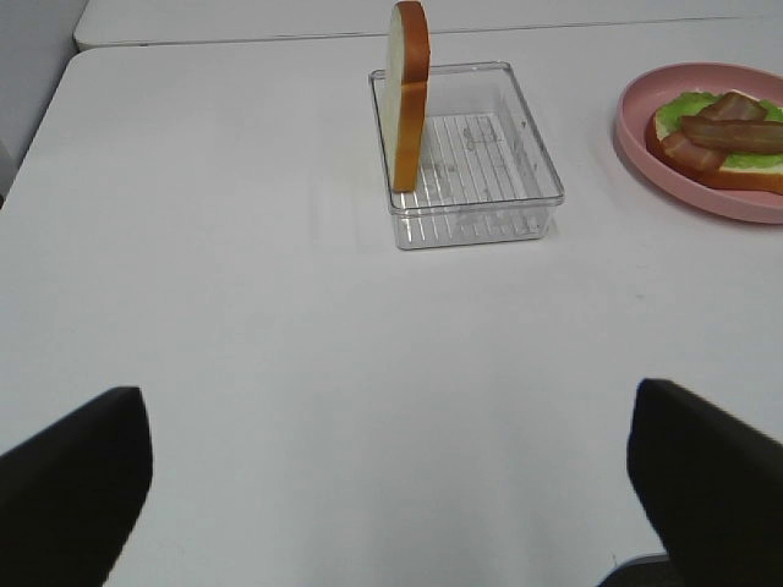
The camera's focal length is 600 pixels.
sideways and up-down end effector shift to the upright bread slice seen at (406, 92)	Right: 0.7 inches, up: 1.3 inches
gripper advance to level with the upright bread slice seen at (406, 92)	14.6 inches
